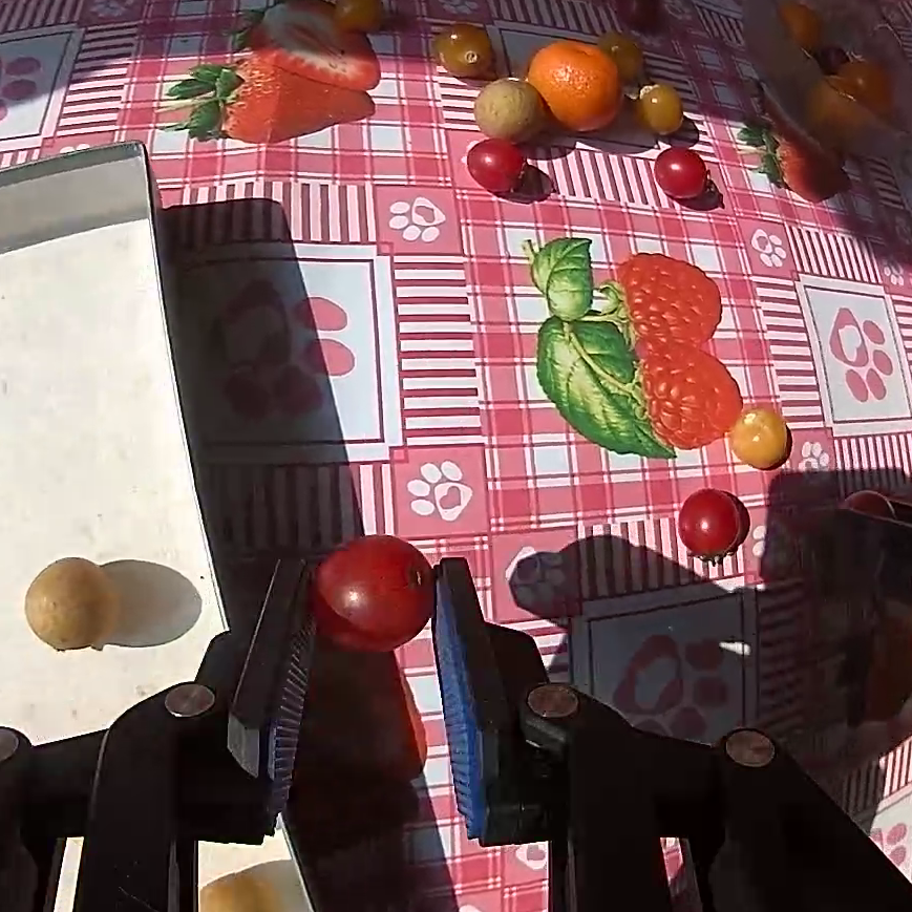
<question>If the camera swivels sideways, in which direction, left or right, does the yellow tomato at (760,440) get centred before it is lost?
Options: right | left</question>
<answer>right</answer>
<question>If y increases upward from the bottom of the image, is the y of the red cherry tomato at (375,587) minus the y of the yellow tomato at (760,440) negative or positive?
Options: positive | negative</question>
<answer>negative</answer>
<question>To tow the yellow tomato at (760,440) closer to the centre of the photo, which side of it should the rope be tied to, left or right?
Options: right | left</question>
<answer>left</answer>
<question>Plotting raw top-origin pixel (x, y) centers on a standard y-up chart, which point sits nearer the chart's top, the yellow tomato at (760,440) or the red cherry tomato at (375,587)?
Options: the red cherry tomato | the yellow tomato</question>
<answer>the red cherry tomato</answer>
